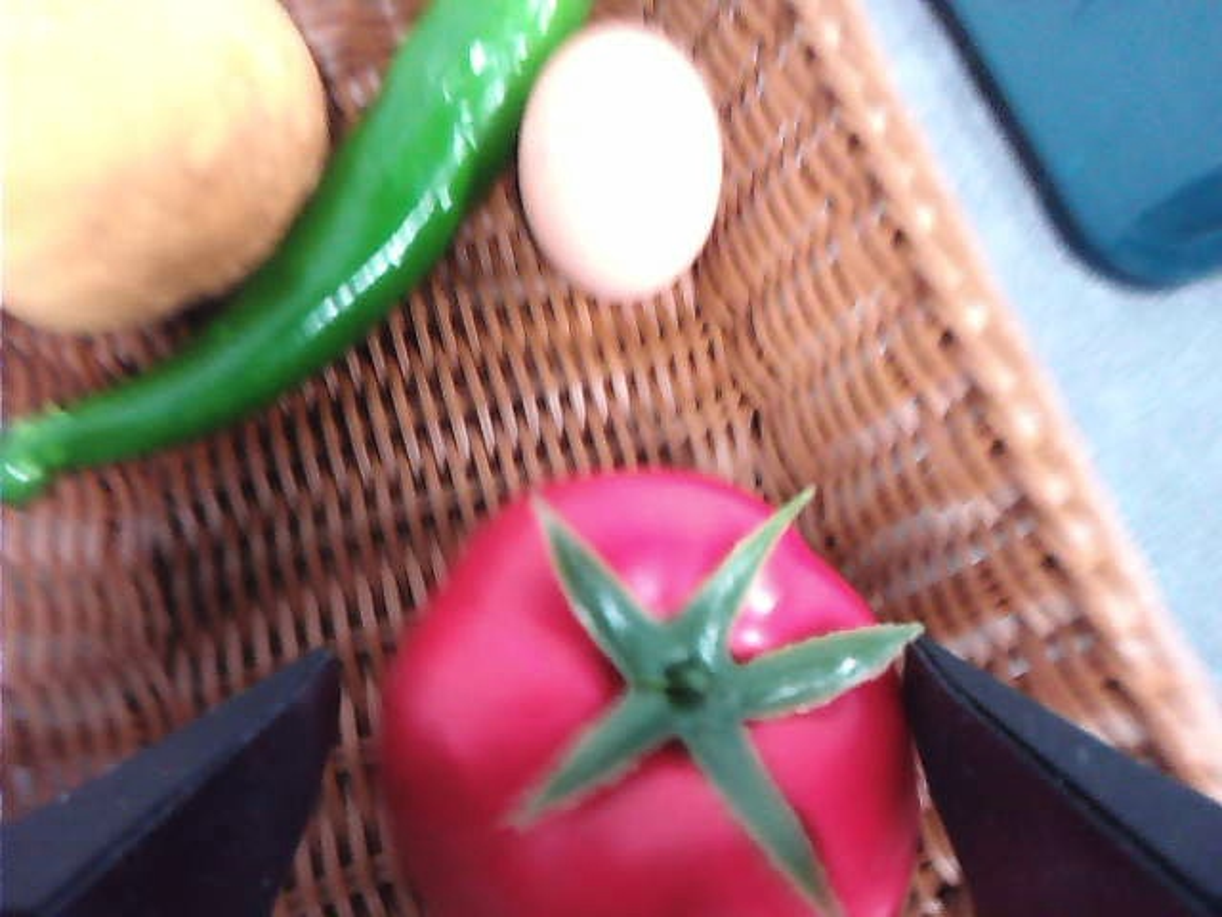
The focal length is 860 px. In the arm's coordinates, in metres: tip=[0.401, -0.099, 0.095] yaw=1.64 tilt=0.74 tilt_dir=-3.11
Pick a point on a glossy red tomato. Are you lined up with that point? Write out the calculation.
Glossy red tomato: at (650, 707)
Going straight down, the gripper lands at: (632, 667)
Error right in the image ≈ 0.002 m
Error up in the image ≈ -0.007 m
Image right, in the arm's axes = (cos(yaw), sin(yaw)) = (cos(1.64), sin(1.64)) = (-0.069, 0.998)
Image up, in the arm's axes = (-sin(yaw), cos(yaw)) = (-0.998, -0.069)
Move = error right * image right + error up * image up = 0.002 * (-0.069, 0.998) + (-0.007) * (-0.998, -0.069) = (0.007, 0.002) m
Target = tip + move = (0.401, -0.099) + (0.007, 0.002) = (0.408, -0.097) m
Distance to move = sqrt(0.007^2 + 0.002^2) = 0.007 m
Lined up (within 0.02 m)? 0.007 < 0.02, so yes
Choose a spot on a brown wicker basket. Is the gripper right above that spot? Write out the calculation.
Brown wicker basket: at (631, 384)
Going straight down, the gripper lands at: (632, 667)
Error right in the image ≈ 0.002 m
Error up in the image ≈ 0.074 m
Image right, in the arm's axes = (cos(yaw), sin(yaw)) = (cos(1.64), sin(1.64)) = (-0.069, 0.998)
Image up, in the arm's axes = (-sin(yaw), cos(yaw)) = (-0.998, -0.069)
Move = error right * image right + error up * image up = 0.002 * (-0.069, 0.998) + 0.074 * (-0.998, -0.069) = (-0.074, -0.003) m
Target = tip + move = (0.401, -0.099) + (-0.074, -0.003) = (0.327, -0.102) m
Distance to move = sqrt((-0.074)^2 + (-0.003)^2) = 0.074 m
Lined up (within 0.02 m)? 0.074 >= 0.02, so no
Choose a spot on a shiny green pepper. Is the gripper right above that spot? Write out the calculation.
Shiny green pepper: at (325, 247)
Going straight down, the gripper lands at: (632, 667)
Error right in the image ≈ -0.062 m
Error up in the image ≈ 0.089 m
Image right, in the arm's axes = (cos(yaw), sin(yaw)) = (cos(1.64), sin(1.64)) = (-0.069, 0.998)
Image up, in the arm's axes = (-sin(yaw), cos(yaw)) = (-0.998, -0.069)
Move = error right * image right + error up * image up = -0.062 * (-0.069, 0.998) + 0.089 * (-0.998, -0.069) = (-0.085, -0.068) m
Target = tip + move = (0.401, -0.099) + (-0.085, -0.068) = (0.316, -0.167) m
Distance to move = sqrt((-0.085)^2 + (-0.068)^2) = 0.109 m
Lined up (within 0.02 m)? 0.109 >= 0.02, so no
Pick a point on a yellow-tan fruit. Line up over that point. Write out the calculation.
Yellow-tan fruit: at (142, 153)
Going straight down, the gripper lands at: (632, 667)
Error right in the image ≈ -0.080 m
Error up in the image ≈ 0.081 m
Image right, in the arm's axes = (cos(yaw), sin(yaw)) = (cos(1.64), sin(1.64)) = (-0.069, 0.998)
Image up, in the arm's axes = (-sin(yaw), cos(yaw)) = (-0.998, -0.069)
Move = error right * image right + error up * image up = -0.080 * (-0.069, 0.998) + 0.081 * (-0.998, -0.069) = (-0.075, -0.085) m
Target = tip + move = (0.401, -0.099) + (-0.075, -0.085) = (0.326, -0.184) m
Distance to move = sqrt((-0.075)^2 + (-0.085)^2) = 0.113 m
Lined up before the move (within 0.02 m)? 0.113 >= 0.02, so no
